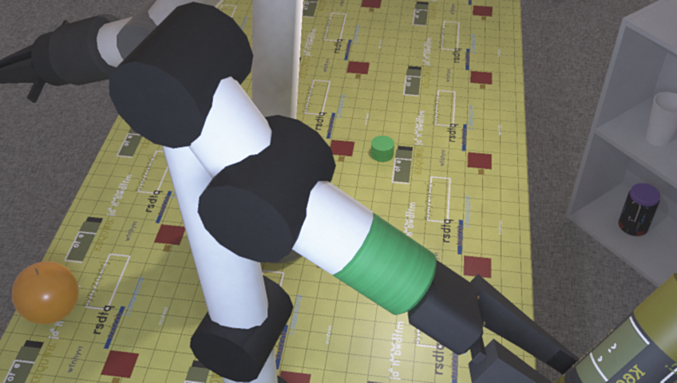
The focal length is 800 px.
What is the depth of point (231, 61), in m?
0.54
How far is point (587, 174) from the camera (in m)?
2.06
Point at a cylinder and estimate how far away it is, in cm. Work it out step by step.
Position in the image: (382, 148)
Edges: (382, 136), (382, 161)
Size in pixels = 161 − 136 = 25 px
Actual size ≈ 3.8 cm
Depth = focal length × actual size ÷ size in pixels = 800 × 3.8 ÷ 25 = 121.6 cm
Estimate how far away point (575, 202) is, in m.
2.11
